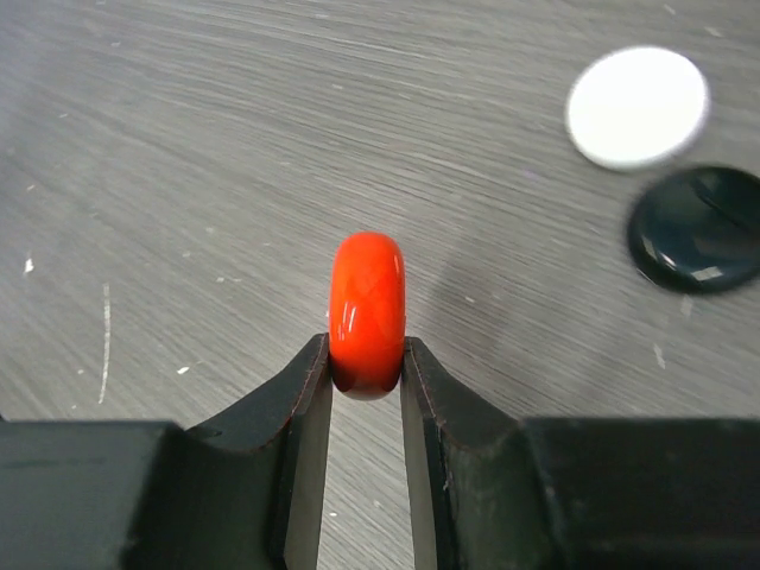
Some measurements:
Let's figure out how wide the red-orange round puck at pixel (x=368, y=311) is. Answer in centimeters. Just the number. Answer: 2.1
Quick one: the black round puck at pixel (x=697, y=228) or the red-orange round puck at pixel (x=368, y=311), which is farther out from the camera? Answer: black round puck
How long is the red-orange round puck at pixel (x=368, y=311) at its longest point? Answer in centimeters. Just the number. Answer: 4.8
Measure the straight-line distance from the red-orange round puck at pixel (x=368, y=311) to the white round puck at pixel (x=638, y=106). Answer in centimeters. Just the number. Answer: 14.4
